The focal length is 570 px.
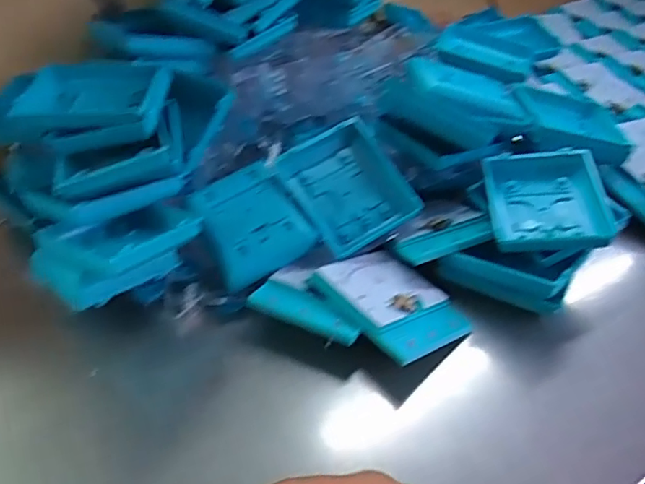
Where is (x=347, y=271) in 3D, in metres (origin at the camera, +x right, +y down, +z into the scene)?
(0.022, 0.026, 0.494)

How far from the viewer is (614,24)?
96.0 cm

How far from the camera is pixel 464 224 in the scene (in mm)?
532

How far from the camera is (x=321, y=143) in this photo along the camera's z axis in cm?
54.3

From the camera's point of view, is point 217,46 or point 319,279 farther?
point 217,46

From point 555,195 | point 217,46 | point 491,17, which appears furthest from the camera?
point 491,17

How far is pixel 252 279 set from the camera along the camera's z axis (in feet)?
1.621

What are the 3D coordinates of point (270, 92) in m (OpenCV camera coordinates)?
(-0.060, -0.172, 0.652)

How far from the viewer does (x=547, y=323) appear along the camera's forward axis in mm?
501

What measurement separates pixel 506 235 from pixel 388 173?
0.411 feet

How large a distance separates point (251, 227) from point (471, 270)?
0.200 m

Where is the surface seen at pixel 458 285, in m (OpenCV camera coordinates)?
(0.126, 0.041, 0.528)

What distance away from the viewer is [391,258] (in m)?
0.528

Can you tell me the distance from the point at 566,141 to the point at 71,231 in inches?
18.63

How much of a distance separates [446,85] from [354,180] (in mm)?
131

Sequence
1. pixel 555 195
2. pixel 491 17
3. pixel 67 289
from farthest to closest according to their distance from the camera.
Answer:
pixel 491 17
pixel 555 195
pixel 67 289

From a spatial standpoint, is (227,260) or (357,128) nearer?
(227,260)

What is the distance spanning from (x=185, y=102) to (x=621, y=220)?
16.70 inches

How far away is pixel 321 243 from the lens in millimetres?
509

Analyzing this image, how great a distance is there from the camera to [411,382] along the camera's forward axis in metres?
0.452

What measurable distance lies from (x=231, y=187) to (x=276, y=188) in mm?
42

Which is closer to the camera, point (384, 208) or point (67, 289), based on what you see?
point (67, 289)

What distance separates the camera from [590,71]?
81.5 centimetres
